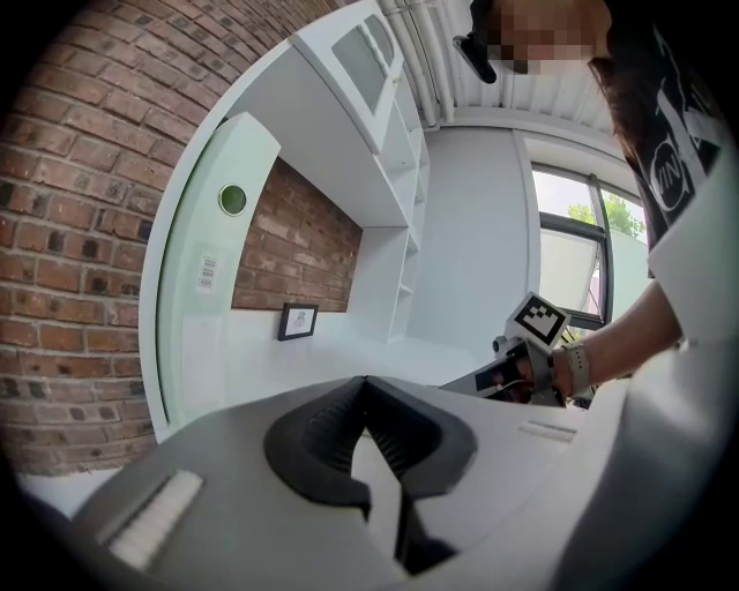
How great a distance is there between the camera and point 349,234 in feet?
2.841

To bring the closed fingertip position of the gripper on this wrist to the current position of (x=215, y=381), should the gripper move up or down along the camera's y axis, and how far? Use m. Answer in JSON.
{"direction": "down", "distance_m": 0.034}

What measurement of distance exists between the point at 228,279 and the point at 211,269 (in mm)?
19

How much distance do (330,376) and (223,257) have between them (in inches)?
11.76

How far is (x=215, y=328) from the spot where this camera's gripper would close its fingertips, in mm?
150

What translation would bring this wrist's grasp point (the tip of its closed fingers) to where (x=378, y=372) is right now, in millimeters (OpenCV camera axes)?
(19, 141, 297)

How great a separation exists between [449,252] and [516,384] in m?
1.201

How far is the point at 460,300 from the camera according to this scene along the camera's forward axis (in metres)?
1.133

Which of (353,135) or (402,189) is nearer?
(353,135)

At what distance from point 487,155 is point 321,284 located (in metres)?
1.763

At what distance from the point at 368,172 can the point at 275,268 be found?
40.6 cm

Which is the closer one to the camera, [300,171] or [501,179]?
[300,171]

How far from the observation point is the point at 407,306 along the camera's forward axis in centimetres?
96.4

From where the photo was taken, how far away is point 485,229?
109.9 cm

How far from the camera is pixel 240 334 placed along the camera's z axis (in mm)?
376

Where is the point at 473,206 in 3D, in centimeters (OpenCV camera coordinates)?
(82.6, -67.9, 114.1)

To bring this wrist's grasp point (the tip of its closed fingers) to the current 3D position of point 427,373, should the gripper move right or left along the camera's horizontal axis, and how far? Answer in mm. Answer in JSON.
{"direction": "right", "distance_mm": 165}

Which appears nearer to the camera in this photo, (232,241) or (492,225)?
(232,241)

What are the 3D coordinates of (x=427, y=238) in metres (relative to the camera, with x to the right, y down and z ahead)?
(0.464, -0.425, 1.261)

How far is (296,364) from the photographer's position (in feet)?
1.166

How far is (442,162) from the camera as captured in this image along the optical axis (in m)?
1.260

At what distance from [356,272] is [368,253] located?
10.9cm

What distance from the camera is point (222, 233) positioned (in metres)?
0.120

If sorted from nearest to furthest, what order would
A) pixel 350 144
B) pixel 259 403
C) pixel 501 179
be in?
pixel 259 403 → pixel 350 144 → pixel 501 179

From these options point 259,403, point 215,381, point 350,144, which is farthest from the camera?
point 350,144

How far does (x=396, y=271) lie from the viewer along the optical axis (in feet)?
2.386

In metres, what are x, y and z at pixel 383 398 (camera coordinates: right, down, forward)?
(0.009, 0.059, 0.088)
